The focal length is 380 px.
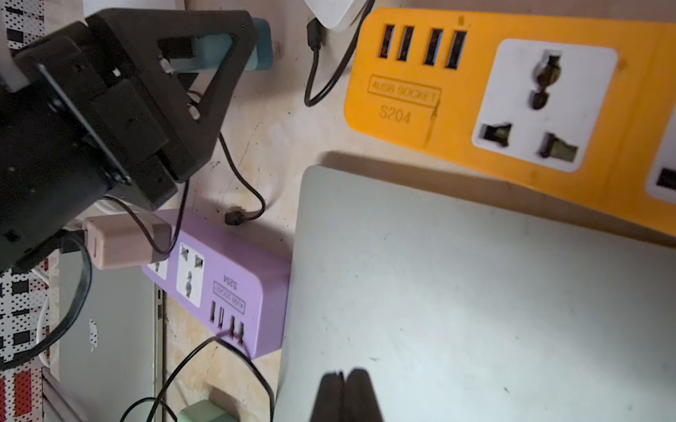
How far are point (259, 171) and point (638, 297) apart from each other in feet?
0.691

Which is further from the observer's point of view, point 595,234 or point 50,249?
point 50,249

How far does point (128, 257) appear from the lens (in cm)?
25.6

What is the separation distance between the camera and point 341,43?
20.6 cm

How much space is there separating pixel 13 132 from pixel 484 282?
18.5 cm

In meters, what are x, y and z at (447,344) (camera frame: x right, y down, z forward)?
(0.046, 0.052, 0.160)

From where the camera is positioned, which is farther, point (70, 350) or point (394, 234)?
point (70, 350)

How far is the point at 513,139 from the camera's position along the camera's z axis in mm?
124

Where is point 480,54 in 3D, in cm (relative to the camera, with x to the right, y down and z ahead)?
(5.0, -5.1, 12.9)

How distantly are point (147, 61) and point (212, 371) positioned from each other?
23.9 centimetres

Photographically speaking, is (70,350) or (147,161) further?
(70,350)

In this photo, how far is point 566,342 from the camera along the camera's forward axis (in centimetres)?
13.1

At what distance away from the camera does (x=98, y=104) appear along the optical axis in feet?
0.431

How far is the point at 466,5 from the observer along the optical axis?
16.0cm

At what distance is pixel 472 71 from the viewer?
13.1 centimetres

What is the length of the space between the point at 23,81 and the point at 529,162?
0.591ft

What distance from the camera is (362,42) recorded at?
162 mm
